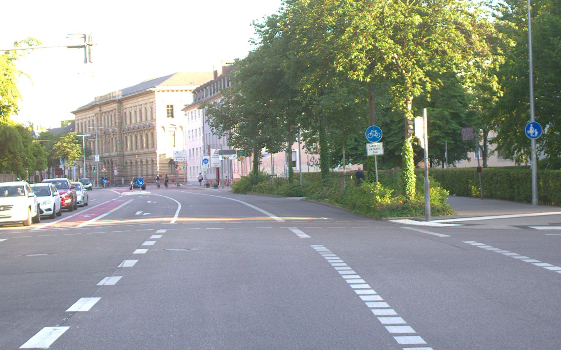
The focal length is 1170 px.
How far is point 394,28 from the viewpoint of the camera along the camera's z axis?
1385 inches

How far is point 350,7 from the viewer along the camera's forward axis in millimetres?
39078

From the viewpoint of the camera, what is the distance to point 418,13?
1471 inches

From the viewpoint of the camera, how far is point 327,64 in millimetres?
43778

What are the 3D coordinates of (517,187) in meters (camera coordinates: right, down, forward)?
(9.26, 0.51, 45.78)

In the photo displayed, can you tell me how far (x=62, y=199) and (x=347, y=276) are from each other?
33488mm

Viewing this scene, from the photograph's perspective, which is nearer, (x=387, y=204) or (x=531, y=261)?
(x=531, y=261)

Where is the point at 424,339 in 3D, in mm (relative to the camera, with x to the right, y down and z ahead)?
(1327, 1503, 10765)

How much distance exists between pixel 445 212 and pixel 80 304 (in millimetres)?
24358

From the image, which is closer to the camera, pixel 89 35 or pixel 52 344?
pixel 52 344

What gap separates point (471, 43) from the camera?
3674 centimetres

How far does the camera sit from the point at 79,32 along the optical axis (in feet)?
115

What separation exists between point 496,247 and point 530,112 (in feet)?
83.4

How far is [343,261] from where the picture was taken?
19532 millimetres

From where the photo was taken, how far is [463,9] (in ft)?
117

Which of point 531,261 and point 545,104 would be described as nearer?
point 531,261

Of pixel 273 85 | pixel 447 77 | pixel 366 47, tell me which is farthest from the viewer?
pixel 273 85

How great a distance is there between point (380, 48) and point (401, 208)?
5348 millimetres

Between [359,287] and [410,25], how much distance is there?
23.3 m

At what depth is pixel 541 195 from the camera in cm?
4324

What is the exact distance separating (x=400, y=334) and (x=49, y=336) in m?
3.32

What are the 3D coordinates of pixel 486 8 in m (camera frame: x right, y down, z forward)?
(6.27, -5.04, 35.73)

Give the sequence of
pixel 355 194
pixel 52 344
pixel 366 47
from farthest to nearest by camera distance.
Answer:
1. pixel 355 194
2. pixel 366 47
3. pixel 52 344
